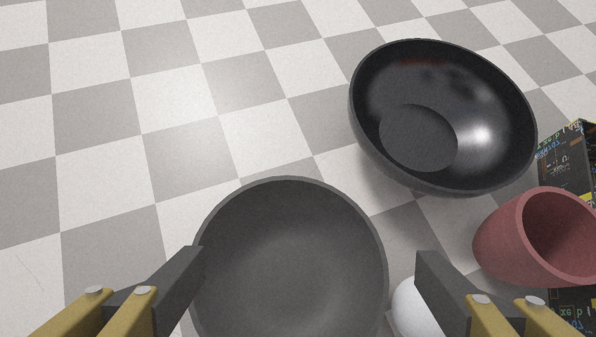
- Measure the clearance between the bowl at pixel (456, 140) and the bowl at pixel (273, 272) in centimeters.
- Approximately 2.9 cm
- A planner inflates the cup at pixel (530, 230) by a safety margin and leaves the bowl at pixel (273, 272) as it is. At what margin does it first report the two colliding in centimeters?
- Approximately 6.5 cm
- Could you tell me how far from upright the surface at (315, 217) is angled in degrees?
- Approximately 50 degrees
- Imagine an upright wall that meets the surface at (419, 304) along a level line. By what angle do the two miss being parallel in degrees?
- Approximately 53 degrees
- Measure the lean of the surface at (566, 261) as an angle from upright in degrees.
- Approximately 6 degrees
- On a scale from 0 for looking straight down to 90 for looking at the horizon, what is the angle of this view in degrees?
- Approximately 27 degrees
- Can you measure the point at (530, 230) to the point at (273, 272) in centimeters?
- Approximately 16.9 cm
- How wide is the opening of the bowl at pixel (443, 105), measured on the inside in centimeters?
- Approximately 12.4 cm
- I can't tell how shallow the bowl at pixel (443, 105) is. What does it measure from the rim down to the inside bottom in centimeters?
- Approximately 3.8 cm
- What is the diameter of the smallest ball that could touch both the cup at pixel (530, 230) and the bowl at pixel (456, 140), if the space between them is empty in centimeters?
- Approximately 0.8 cm
